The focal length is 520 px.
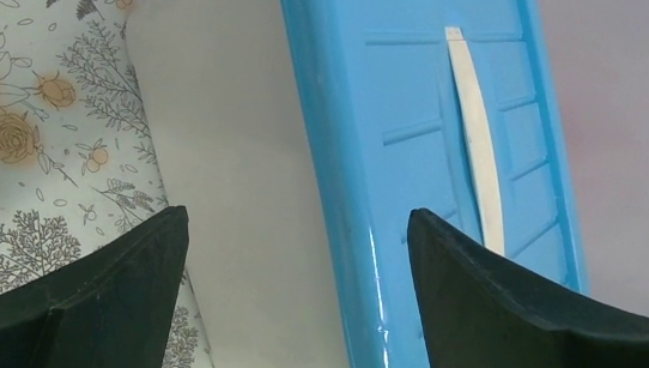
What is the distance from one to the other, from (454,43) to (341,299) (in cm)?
14.4

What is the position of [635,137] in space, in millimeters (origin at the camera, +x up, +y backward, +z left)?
(56, -618, -369)

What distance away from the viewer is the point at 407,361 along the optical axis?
203 mm

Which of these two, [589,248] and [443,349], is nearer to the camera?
[443,349]

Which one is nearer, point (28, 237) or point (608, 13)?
point (28, 237)

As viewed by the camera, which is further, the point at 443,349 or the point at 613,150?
the point at 613,150

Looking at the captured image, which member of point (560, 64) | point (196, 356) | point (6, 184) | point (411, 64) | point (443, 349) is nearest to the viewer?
point (443, 349)

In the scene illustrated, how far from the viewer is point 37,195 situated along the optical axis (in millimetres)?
280

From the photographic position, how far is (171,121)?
30.7 cm

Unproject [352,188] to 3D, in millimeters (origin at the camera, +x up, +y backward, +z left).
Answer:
(-2, -191, -10)

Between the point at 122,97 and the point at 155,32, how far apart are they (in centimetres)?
5.3

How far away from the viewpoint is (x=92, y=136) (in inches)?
12.10

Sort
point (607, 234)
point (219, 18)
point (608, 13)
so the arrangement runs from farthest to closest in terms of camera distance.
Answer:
point (607, 234) → point (608, 13) → point (219, 18)

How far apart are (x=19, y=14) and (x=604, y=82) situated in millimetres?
587

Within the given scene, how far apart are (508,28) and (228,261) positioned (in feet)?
0.739

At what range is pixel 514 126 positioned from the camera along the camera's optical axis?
1.027 feet

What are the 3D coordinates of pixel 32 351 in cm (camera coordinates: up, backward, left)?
(-2.1, -6.5, 3.7)

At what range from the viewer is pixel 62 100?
0.295m

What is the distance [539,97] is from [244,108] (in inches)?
8.17

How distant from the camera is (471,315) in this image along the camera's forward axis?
100 mm

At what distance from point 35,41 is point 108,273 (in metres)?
0.251

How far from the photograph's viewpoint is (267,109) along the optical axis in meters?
0.236

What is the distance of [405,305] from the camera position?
205 millimetres
